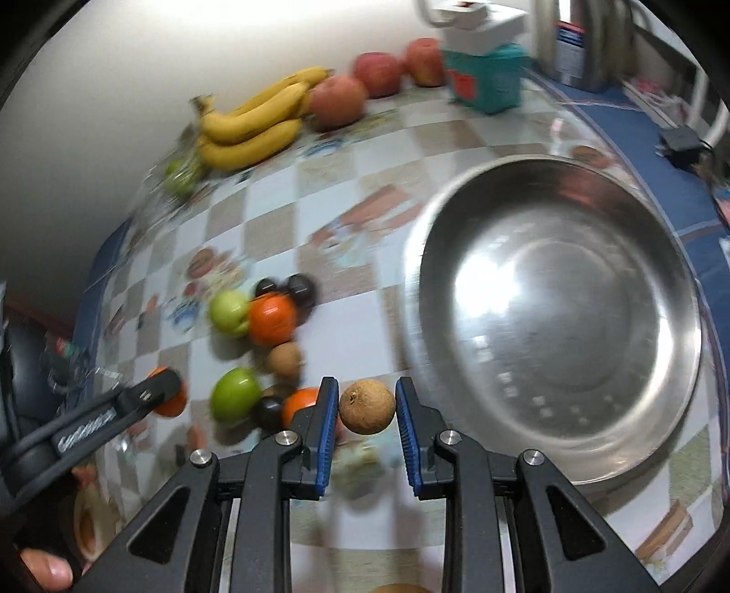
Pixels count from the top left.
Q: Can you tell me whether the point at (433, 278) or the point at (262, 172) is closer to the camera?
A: the point at (433, 278)
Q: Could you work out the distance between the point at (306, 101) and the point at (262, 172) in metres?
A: 0.119 metres
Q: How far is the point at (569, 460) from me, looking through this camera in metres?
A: 0.113 metres
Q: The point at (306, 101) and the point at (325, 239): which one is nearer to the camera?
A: the point at (325, 239)
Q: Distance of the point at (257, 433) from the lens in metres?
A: 0.191 metres
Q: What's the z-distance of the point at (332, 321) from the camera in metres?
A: 0.204 metres
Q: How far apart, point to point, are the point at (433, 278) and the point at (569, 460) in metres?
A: 0.145 metres
